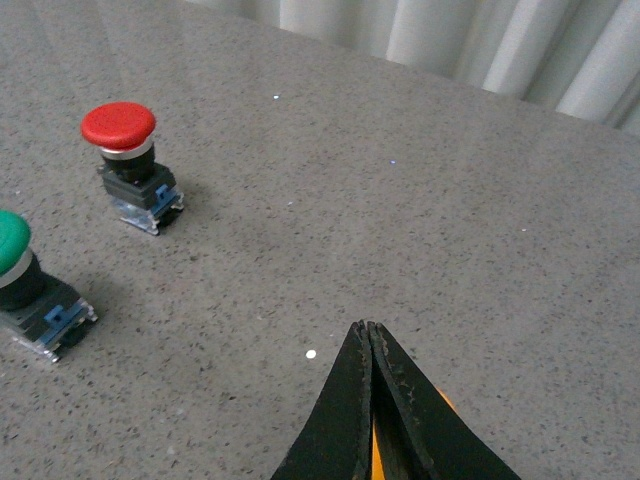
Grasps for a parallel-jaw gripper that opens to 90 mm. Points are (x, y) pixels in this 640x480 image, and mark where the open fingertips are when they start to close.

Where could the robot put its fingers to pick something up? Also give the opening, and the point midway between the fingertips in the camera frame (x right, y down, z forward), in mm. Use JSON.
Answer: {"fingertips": [[77, 174], [182, 150]], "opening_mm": 60, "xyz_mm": [-112, -49, 235]}

